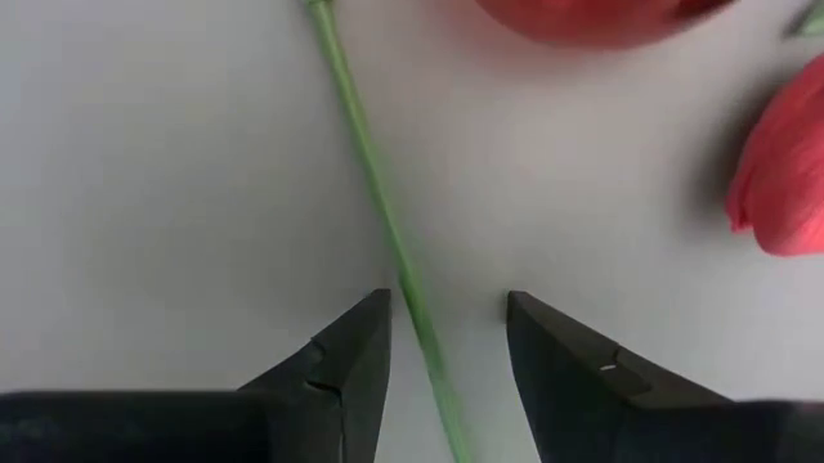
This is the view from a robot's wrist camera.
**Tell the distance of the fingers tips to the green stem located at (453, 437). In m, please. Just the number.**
0.04

